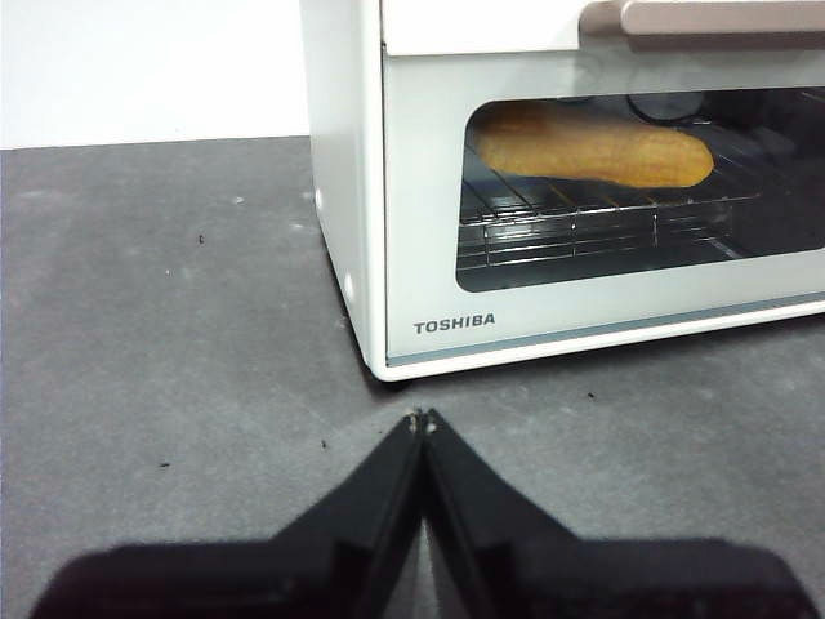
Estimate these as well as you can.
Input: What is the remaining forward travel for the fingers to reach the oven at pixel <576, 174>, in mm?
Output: 167 mm
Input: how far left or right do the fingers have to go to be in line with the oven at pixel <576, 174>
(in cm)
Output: Right: 6.9 cm
